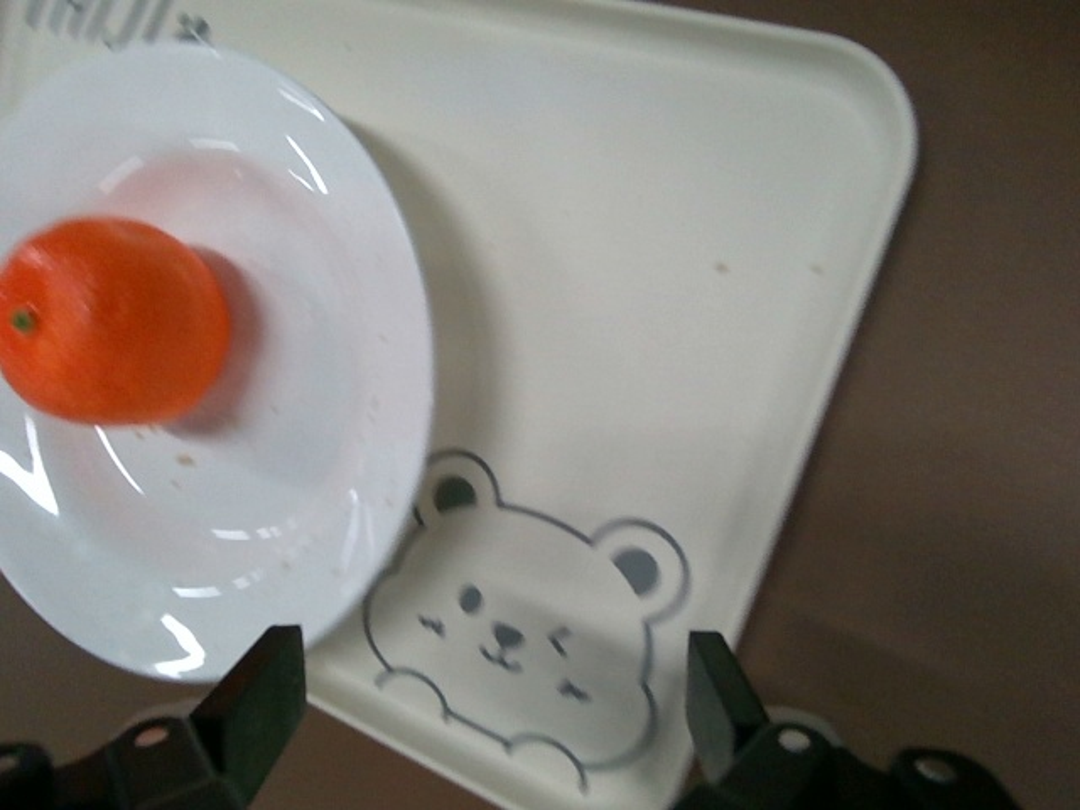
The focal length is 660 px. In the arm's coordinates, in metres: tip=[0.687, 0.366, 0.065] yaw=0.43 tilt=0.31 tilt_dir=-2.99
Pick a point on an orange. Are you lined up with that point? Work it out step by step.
Orange: at (113, 328)
Going straight down, the gripper lands at: (568, 572)
Error right in the image ~ -0.137 m
Error up in the image ~ 0.086 m
Image right, in the arm's axes = (cos(yaw), sin(yaw)) = (cos(0.43), sin(0.43)) = (0.909, 0.417)
Image up, in the arm's axes = (-sin(yaw), cos(yaw)) = (-0.417, 0.909)
Move = error right * image right + error up * image up = -0.137 * (0.909, 0.417) + 0.086 * (-0.417, 0.909) = (-0.160, 0.021) m
Goal = tip + move = (0.687, 0.366) + (-0.160, 0.021) = (0.527, 0.387) m
Length of the move = sqrt((-0.160)**2 + 0.021**2) = 0.161 m
Lined up (within 0.02 m)? 0.161 >= 0.02, so no
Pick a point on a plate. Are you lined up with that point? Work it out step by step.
Plate: at (162, 540)
Going straight down, the gripper lands at: (568, 572)
Error right in the image ~ -0.171 m
Error up in the image ~ 0.003 m
Image right, in the arm's axes = (cos(yaw), sin(yaw)) = (cos(0.43), sin(0.43)) = (0.909, 0.417)
Image up, in the arm's axes = (-sin(yaw), cos(yaw)) = (-0.417, 0.909)
Move = error right * image right + error up * image up = -0.171 * (0.909, 0.417) + 0.003 * (-0.417, 0.909) = (-0.157, -0.069) m
Goal = tip + move = (0.687, 0.366) + (-0.157, -0.069) = (0.530, 0.297) m
Length of the move = sqrt((-0.157)**2 + (-0.069)**2) = 0.171 m
Lined up (within 0.02 m)? 0.171 >= 0.02, so no
